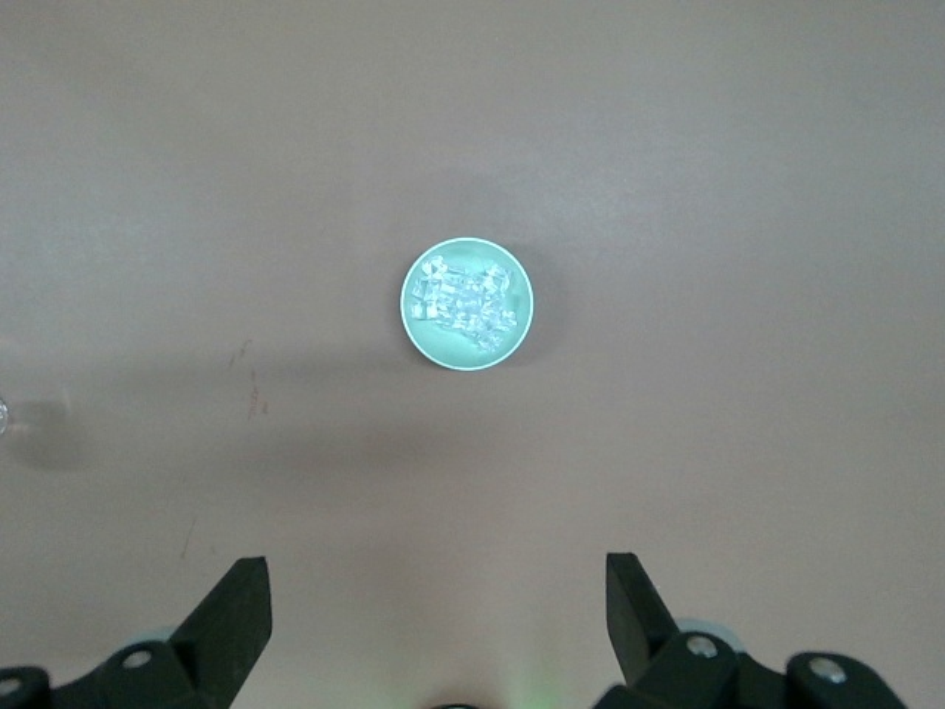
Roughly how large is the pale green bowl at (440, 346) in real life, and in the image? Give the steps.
Actual size ~ 13.5 cm
Edge pixels: (467, 238), (467, 370)
Size in pixels = 370 - 238 = 132 px
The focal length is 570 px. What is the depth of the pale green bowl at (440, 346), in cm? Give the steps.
Distance from the camera = focal length * actual size / size in pixels = 570 * 13.5 / 132 = 58.3 cm
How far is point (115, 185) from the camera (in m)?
0.619
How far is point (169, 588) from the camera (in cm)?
69.6
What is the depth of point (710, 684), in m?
0.094
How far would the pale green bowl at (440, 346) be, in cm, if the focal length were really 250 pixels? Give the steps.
Distance from the camera = focal length * actual size / size in pixels = 250 * 13.5 / 132 = 25.6 cm
